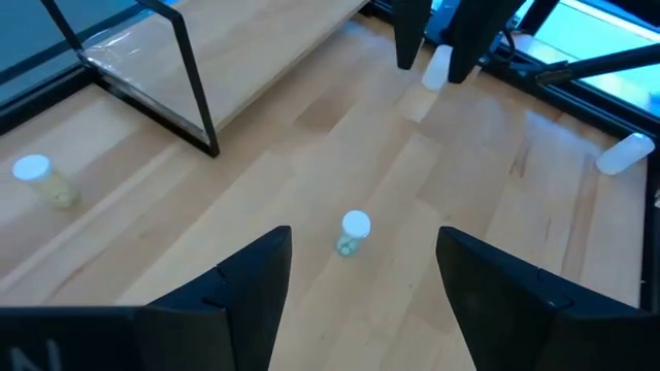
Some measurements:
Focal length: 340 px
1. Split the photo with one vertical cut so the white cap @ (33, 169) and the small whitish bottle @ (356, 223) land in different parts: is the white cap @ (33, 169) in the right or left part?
Left
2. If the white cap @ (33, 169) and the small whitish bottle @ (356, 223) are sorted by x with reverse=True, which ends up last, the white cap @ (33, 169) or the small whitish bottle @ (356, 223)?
The white cap
